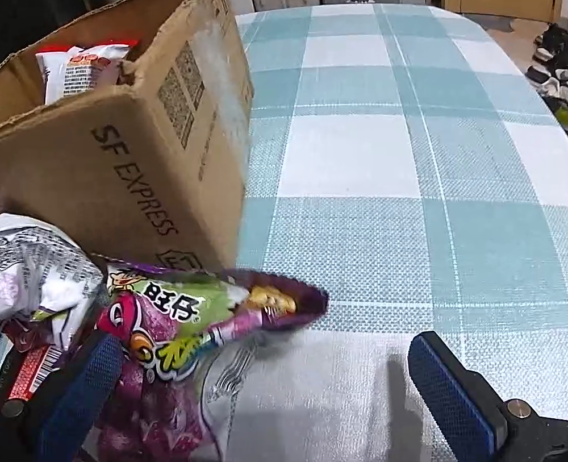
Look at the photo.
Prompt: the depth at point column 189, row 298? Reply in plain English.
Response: Seen from the camera, point column 189, row 298 lies at a depth of 11.2 cm.

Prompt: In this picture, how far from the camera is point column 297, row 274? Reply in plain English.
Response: The camera is separated from point column 297, row 274 by 16.4 cm.

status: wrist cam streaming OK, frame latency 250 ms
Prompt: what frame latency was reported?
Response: 250 ms

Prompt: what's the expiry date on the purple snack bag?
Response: Can't tell, no date is readable

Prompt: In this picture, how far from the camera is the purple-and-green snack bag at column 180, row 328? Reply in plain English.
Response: Looking through the camera, the purple-and-green snack bag at column 180, row 328 is about 10.5 cm away.

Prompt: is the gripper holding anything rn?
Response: It doesn't look like it's gripping anything; the jaws are open, with the left one up against or in front of a snack bag.

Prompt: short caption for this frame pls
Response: Snack bags and cardboard box on checked tablecloth

